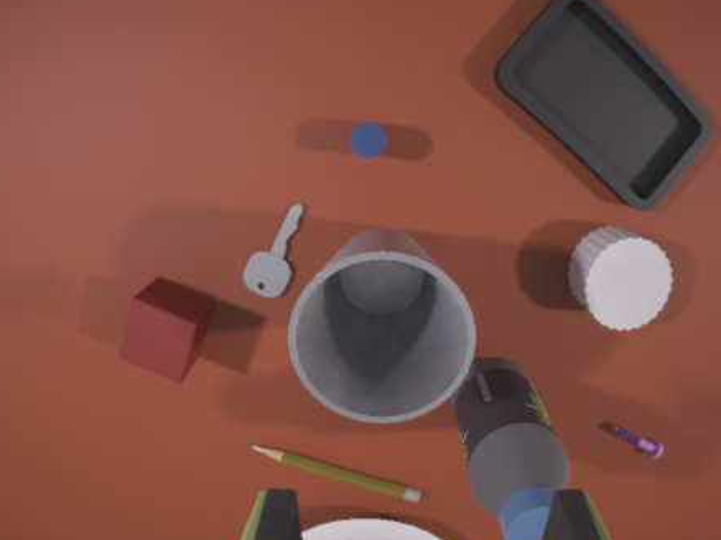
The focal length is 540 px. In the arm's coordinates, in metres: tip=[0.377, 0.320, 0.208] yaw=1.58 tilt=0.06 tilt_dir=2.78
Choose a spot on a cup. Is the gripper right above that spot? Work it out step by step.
Cup: pixel (382, 331)
Where the gripper would land: (401, 295)
Offset right in the image: about -0.010 m
Offset up in the image: about -0.014 m
Image right, in the arm's axes = (cos(yaw), sin(yaw)) = (cos(1.58), sin(1.58)) = (-0.009, 1.000)
Image up, in the arm's axes = (-sin(yaw), cos(yaw)) = (-1.000, -0.009)
Move = offset right * image right + offset up * image up = -0.010 * (-0.009, 1.000) + (-0.014) * (-1.000, -0.009) = (0.014, -0.010) m
Target = tip + move = (0.377, 0.320) + (0.014, -0.010) = (0.391, 0.310) m
Distance to move = sqrt(0.014^2 + (-0.010)^2) = 0.017 m
Lined up (within 0.02 m)? 0.017 < 0.02, so yes
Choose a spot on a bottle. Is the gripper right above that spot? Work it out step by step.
Bottle: pixel (509, 450)
Where the gripper would land: (401, 295)
Offset right in the image: about 0.047 m
Offset up in the image: about -0.042 m
Image right, in the arm's axes = (cos(yaw), sin(yaw)) = (cos(1.58), sin(1.58)) = (-0.009, 1.000)
Image up, in the arm's axes = (-sin(yaw), cos(yaw)) = (-1.000, -0.009)
Move = offset right * image right + offset up * image up = 0.047 * (-0.009, 1.000) + (-0.042) * (-1.000, -0.009) = (0.042, 0.047) m
Target = tip + move = (0.377, 0.320) + (0.042, 0.047) = (0.419, 0.367) m
Distance to move = sqrt(0.042^2 + 0.047^2) = 0.063 m
Lined up (within 0.02 m)? 0.063 >= 0.02, so no
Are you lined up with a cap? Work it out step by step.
Cap: pixel (367, 140)
Where the gripper would land: (401, 295)
Offset right in the image: about -0.017 m
Offset up in the image: about 0.083 m
Image right, in the arm's axes = (cos(yaw), sin(yaw)) = (cos(1.58), sin(1.58)) = (-0.009, 1.000)
Image up, in the arm's axes = (-sin(yaw), cos(yaw)) = (-1.000, -0.009)
Move = offset right * image right + offset up * image up = -0.017 * (-0.009, 1.000) + 0.083 * (-1.000, -0.009) = (-0.083, -0.018) m
Target = tip + move = (0.377, 0.320) + (-0.083, -0.018) = (0.294, 0.302) m
Distance to move = sqrt((-0.083)^2 + (-0.018)^2) = 0.085 m
Lined up (within 0.02 m)? 0.085 >= 0.02, so no
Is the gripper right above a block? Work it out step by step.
Block: pixel (167, 328)
Where the gripper would land: (401, 295)
Offset right in the image: about -0.120 m
Offset up in the image: about -0.006 m
Image right, in the arm's axes = (cos(yaw), sin(yaw)) = (cos(1.58), sin(1.58)) = (-0.009, 1.000)
Image up, in the arm's axes = (-sin(yaw), cos(yaw)) = (-1.000, -0.009)
Move = offset right * image right + offset up * image up = -0.120 * (-0.009, 1.000) + (-0.006) * (-1.000, -0.009) = (0.007, -0.120) m
Target = tip + move = (0.377, 0.320) + (0.007, -0.120) = (0.384, 0.200) m
Distance to move = sqrt(0.007^2 + (-0.120)^2) = 0.120 m
Lined up (within 0.02 m)? 0.120 >= 0.02, so no
